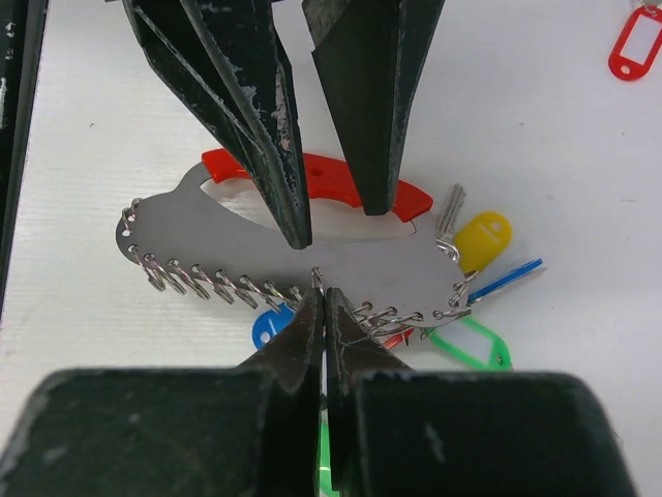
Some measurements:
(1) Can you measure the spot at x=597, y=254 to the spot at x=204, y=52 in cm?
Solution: 21
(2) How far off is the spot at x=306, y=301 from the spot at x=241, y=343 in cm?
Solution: 9
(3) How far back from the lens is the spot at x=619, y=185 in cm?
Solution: 22
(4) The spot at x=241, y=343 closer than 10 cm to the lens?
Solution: nope
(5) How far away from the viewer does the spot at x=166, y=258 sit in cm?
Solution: 16
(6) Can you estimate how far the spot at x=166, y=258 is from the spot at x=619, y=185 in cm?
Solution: 23
